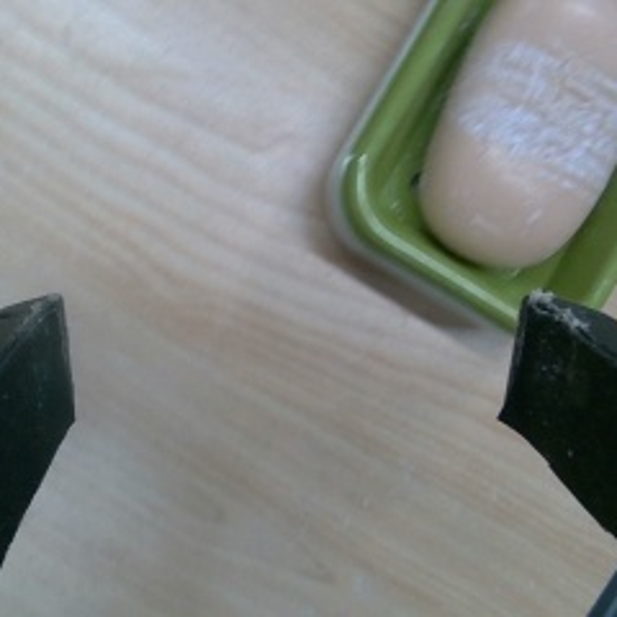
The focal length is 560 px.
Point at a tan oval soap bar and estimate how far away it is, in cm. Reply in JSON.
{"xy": [541, 106], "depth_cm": 16.4}
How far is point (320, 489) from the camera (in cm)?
20.8
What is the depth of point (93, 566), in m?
0.204
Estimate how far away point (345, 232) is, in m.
0.174
